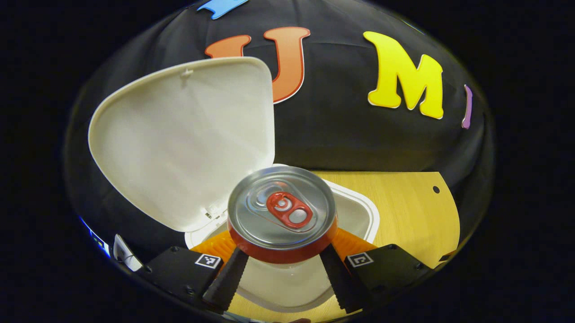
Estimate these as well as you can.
Prompt: Depth of the red pop can located at (282,213) from the viewer? (Unit: centimeters) Leave out the unit.
Response: 8.3

Prompt: Distance to the spot at pixel (197,199) exceeds distance to the spot at pixel (220,66) by how much? (Unit: centimeters) Leave out the unit.
Response: 4.9

Prompt: What's the range from the camera to the spot at pixel (179,201)? (Unit: centimeters) Leave out the unit.
Response: 11.9

Prompt: The white garbage bin located at (355,213) vs the spot at pixel (290,123): is the first one farther from the camera?
Response: nope

